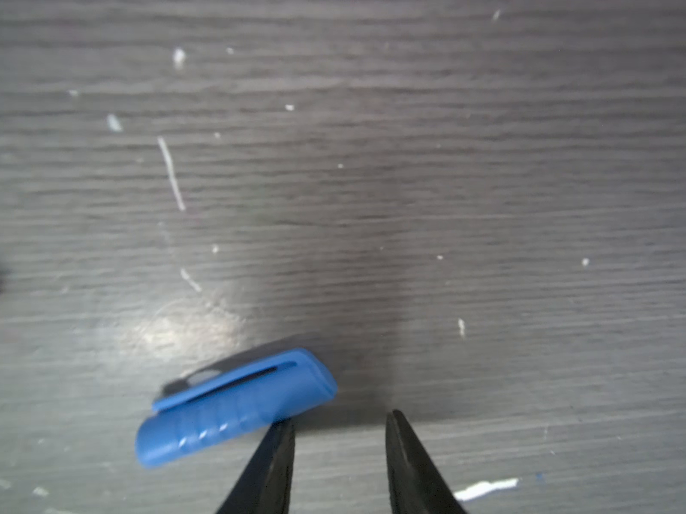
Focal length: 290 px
Depth estimate for the surface at (x=187, y=43), please.
[A] 1.5 inches
[B] 4.3 inches
[C] 2.6 inches
[D] 0.9 inches
Answer: [C] 2.6 inches
How far does the surface at (x=275, y=91) lie from the point of view of this shot?
[A] 4.5 inches
[B] 1.7 inches
[C] 1.0 inches
[D] 2.8 inches
Answer: [D] 2.8 inches
What's the z-distance of the surface at (x=618, y=63) from the camera?
[A] 1.7 inches
[B] 3.0 inches
Answer: [B] 3.0 inches
